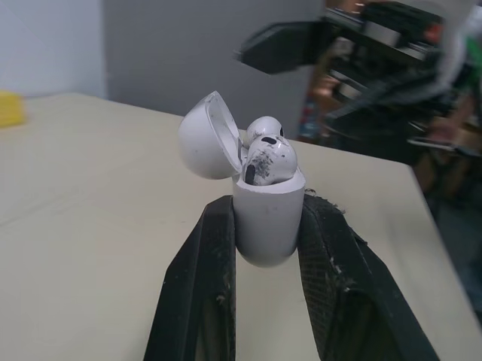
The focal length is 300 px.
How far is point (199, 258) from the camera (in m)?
0.065
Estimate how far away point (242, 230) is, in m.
0.081
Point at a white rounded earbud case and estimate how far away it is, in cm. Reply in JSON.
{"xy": [266, 210], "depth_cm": 7.5}
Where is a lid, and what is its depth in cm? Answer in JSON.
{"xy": [209, 142], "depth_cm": 7.4}
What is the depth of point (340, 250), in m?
0.065
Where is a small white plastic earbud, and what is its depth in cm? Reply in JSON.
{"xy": [272, 162], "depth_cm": 7.6}
